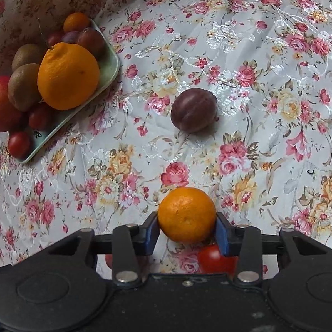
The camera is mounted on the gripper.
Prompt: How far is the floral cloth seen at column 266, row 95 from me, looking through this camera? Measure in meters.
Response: 0.167 meters

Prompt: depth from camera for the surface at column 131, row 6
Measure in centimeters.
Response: 21.8 centimeters

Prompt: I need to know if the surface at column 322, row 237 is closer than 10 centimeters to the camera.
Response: No

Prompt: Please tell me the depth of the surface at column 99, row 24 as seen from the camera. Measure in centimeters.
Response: 22.7 centimeters

